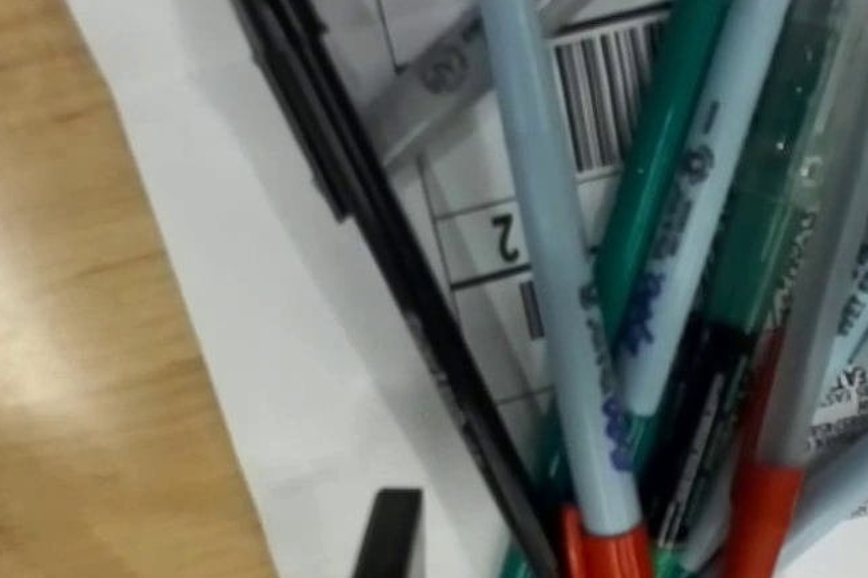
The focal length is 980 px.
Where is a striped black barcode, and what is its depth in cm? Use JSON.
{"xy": [601, 55], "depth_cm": 16.3}
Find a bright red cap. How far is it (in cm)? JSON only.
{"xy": [606, 559], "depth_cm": 17.3}
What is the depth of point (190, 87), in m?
0.157
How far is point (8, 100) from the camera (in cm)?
15.6
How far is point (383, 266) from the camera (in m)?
0.155
